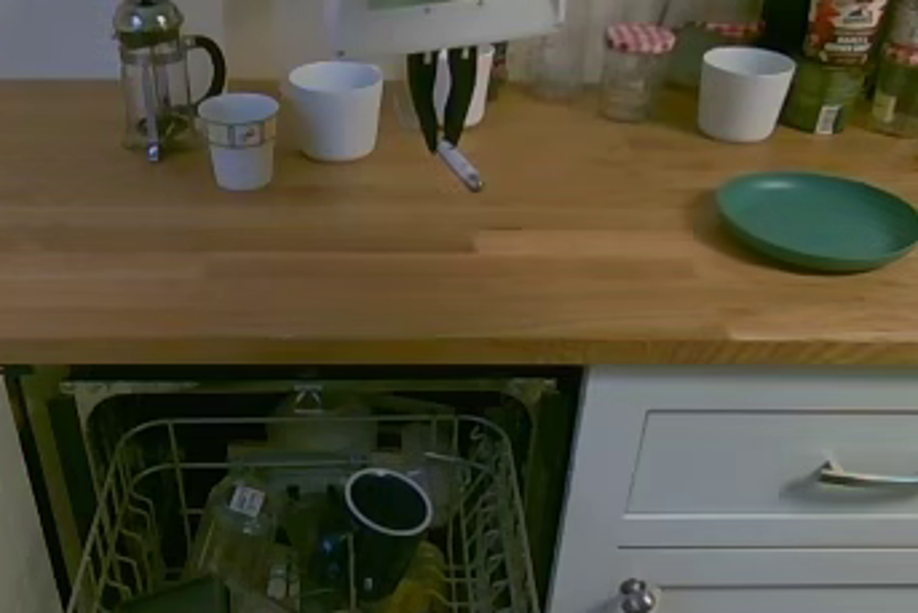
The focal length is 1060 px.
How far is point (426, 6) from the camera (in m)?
0.83
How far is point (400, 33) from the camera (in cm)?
84.3
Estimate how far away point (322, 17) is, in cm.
83.8
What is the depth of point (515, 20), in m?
0.86
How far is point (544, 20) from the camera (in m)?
0.86
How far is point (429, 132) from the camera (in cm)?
91.8
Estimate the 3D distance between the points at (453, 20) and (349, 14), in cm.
8.7
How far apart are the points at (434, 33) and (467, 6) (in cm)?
3.2
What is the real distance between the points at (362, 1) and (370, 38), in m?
0.03
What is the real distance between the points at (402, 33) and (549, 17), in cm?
12.4
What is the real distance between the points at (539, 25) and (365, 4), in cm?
14.9
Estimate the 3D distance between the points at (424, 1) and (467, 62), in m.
0.07
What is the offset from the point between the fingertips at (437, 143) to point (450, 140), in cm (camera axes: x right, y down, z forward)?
1.1, 0.1, -1.2
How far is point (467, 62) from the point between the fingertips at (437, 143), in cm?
8.0
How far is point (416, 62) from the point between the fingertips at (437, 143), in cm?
8.7
